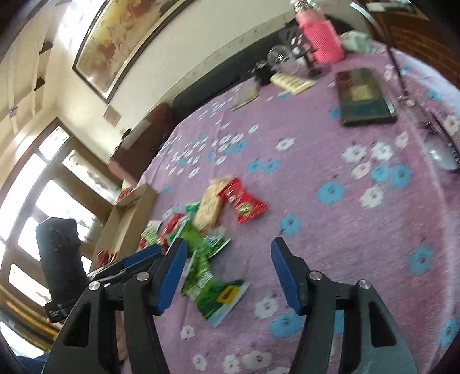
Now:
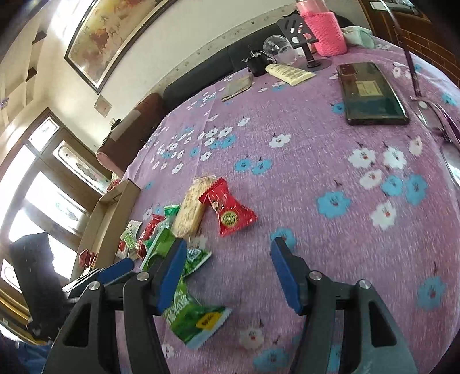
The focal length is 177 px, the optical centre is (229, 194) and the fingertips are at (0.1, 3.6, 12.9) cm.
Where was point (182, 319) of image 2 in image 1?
[206, 293]
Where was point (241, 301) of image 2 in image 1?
[257, 276]
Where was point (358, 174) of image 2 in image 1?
[351, 167]
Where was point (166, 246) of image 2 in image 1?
[190, 236]
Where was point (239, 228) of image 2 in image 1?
[253, 216]
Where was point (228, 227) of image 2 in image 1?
[243, 216]
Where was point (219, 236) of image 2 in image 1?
[237, 223]
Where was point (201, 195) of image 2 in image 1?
[218, 192]
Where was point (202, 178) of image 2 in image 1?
[219, 179]
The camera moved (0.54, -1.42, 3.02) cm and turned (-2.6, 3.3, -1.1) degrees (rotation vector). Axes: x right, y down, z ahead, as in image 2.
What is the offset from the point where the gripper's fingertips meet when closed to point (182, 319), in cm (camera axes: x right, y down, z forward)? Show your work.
Match in image 1: (206, 293)
Lens distortion: too large to triangulate
Depth ≈ 9.8 cm
Right of the camera ≈ -3.3 cm
Down from the camera ≈ 8.8 cm
Offset = (right, down, depth) - fingertips = (-3.3, 8.8, 9.8) - (0.1, 3.6, 12.9) = (-3.4, 5.2, -3.1) cm
Would the fingertips close on that exact spot? no
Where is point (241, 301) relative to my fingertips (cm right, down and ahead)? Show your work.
Match in image 1: (257, 276)
Lens distortion: too large to triangulate
Depth ≈ 11.3 cm
Right of the camera ≈ 0.9 cm
Down from the camera ≈ 7.8 cm
Offset = (right, down, depth) - fingertips = (0.9, 7.8, 11.3) - (0.1, 3.6, 12.9) = (0.8, 4.2, -1.6) cm
Would the fingertips close on that exact spot? no
